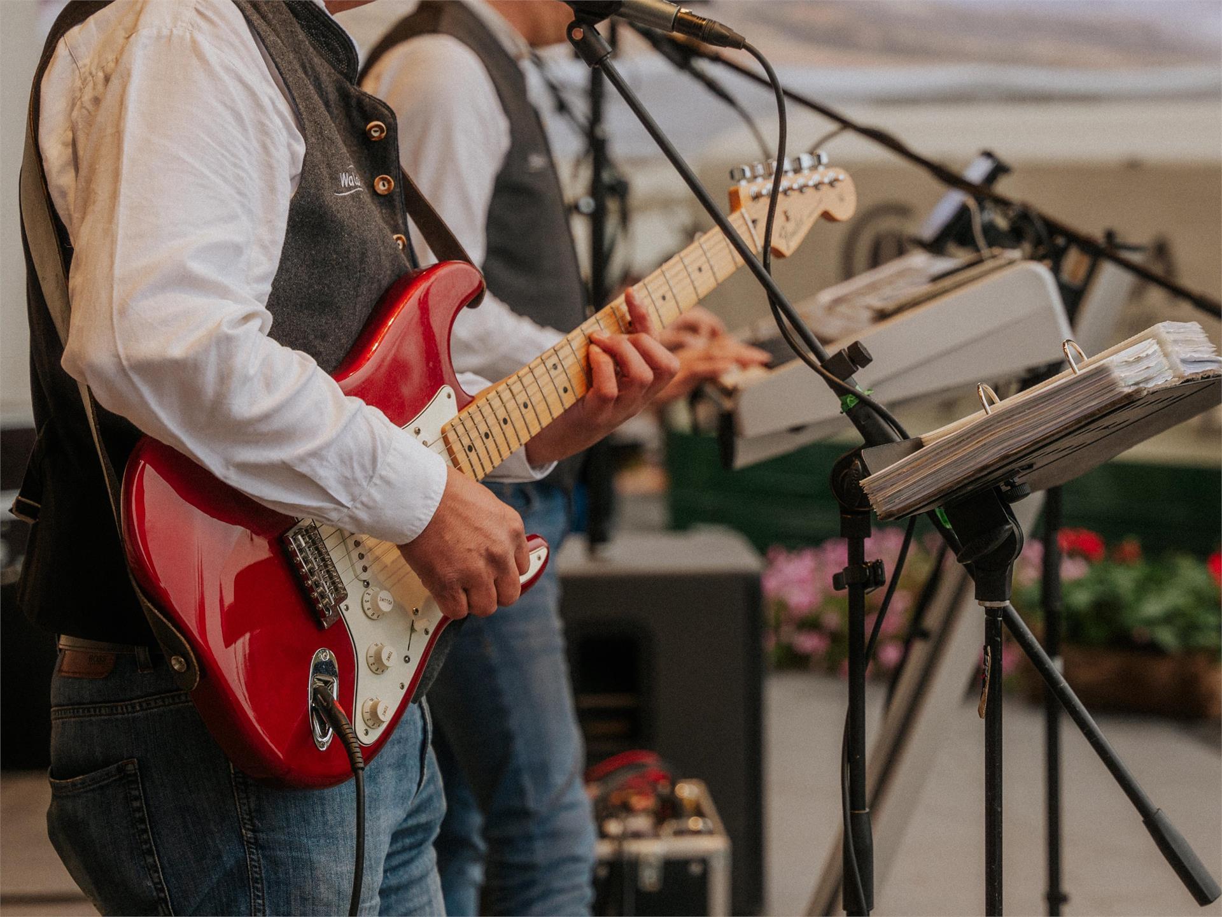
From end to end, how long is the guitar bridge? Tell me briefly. Estimated 9 cm.
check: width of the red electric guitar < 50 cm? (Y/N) Y
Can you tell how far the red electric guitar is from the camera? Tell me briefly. Close to 156 cm.
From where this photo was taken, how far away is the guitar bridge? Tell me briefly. About 152 cm.
